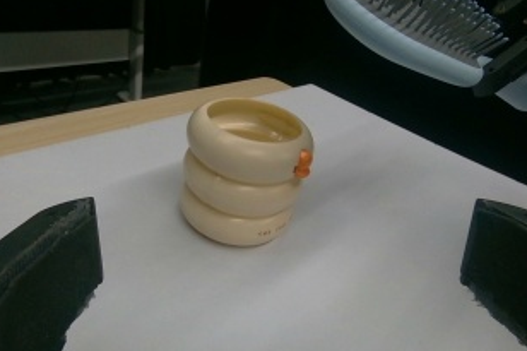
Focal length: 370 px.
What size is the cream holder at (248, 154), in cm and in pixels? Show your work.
Actual span ≈ 12.9 cm
Edge pixels: (238, 245), (254, 99)
Span in pixels = √((254 - 238)² + (245 - 99)²) = 147 px
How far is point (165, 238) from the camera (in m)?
0.31
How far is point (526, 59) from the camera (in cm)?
23.6
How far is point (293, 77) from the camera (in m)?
1.65
